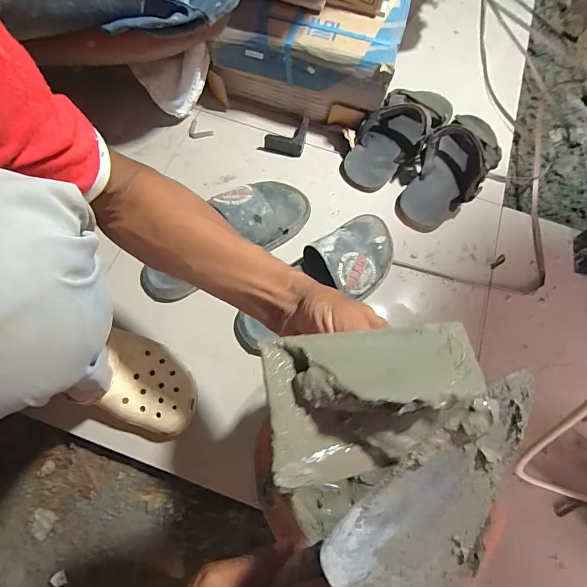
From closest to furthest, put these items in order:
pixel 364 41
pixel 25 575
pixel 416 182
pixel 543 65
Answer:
pixel 25 575, pixel 364 41, pixel 416 182, pixel 543 65

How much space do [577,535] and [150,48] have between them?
0.86 meters

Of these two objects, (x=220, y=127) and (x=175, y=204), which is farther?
(x=220, y=127)

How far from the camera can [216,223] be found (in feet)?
1.14

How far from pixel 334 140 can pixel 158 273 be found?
0.41m

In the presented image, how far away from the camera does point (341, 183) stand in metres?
0.68

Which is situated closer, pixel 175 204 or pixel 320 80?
pixel 175 204

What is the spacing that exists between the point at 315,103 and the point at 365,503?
650 mm

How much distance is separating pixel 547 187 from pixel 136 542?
3.008 feet

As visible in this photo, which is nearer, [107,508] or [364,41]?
[107,508]

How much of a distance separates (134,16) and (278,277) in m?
0.40

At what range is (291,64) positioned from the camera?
1.978ft

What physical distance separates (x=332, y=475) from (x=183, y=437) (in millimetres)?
400

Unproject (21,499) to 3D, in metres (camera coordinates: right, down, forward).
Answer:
(-0.379, 0.285, 0.512)

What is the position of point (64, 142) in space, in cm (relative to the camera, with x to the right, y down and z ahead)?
(-14.9, -9.9, 23.4)

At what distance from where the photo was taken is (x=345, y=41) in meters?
0.59

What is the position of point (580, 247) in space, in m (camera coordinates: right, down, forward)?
(0.498, -0.082, 0.666)

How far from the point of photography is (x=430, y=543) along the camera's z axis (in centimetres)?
21.6

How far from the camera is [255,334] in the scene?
0.55 meters

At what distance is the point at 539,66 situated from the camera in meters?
0.83

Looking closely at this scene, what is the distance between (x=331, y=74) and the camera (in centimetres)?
60.0

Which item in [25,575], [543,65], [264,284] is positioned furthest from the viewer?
[543,65]

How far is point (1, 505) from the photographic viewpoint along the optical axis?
0.51m
